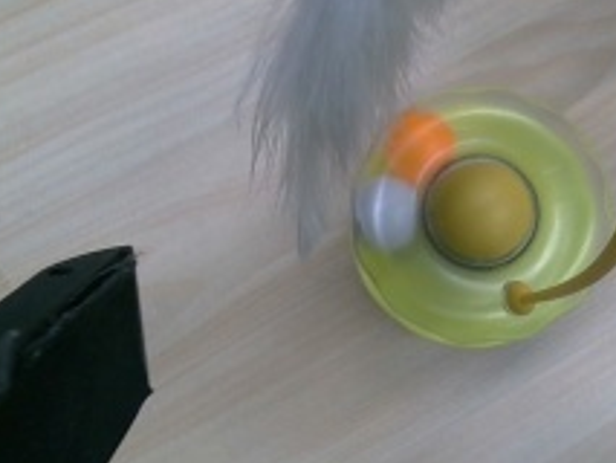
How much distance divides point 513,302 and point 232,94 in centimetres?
14.2

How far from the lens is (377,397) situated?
248mm

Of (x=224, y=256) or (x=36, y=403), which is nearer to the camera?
(x=36, y=403)

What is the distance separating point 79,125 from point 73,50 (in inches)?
1.25

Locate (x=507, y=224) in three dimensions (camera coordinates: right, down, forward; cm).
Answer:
(6.5, -0.2, 19.9)

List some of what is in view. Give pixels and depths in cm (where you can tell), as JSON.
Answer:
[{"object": "yellow-green round toy", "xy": [484, 218], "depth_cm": 19.8}, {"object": "white feather", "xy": [357, 30]}]

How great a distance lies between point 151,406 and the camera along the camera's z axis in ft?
0.830

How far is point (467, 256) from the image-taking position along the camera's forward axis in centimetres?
20.4

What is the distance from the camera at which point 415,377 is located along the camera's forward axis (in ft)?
0.815

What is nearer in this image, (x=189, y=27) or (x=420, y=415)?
(x=420, y=415)

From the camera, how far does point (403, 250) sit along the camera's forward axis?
211 mm

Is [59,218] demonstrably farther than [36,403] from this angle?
Yes

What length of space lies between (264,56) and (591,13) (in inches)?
5.60

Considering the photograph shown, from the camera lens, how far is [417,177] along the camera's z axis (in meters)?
0.210

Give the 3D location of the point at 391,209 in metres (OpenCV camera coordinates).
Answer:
(0.029, -0.007, 0.211)

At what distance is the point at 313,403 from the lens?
0.250 m

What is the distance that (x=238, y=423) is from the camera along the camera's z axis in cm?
25.0
